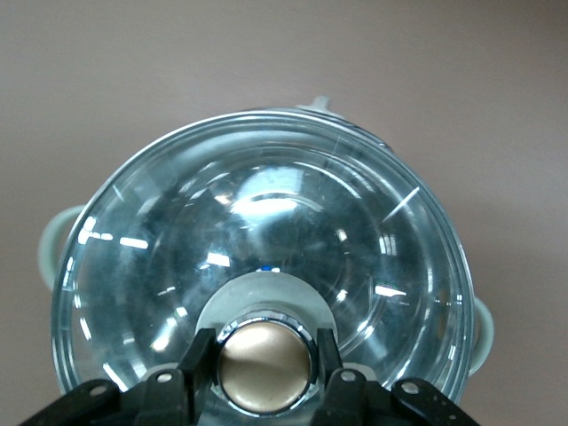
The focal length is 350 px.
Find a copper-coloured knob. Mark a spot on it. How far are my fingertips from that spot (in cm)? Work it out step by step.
Where the fingertips would meet: pixel (265, 346), depth ≈ 16.4 cm
Copper-coloured knob: pixel (266, 369), depth ≈ 14.1 cm
Forward = object depth - fingertip depth = 14.1 - 16.4 = -2.3 cm
Right of the fingertips ≈ 0.2 cm
Down from the fingertips ≈ 0.1 cm
Total distance = sqrt(forward^2 + right^2 + down^2) = sqrt((-2.3)^2 + 0.2^2 + 0.1^2) = 2.3 cm
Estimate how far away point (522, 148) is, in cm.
34.4
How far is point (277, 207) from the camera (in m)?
0.211
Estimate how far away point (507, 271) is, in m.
0.360
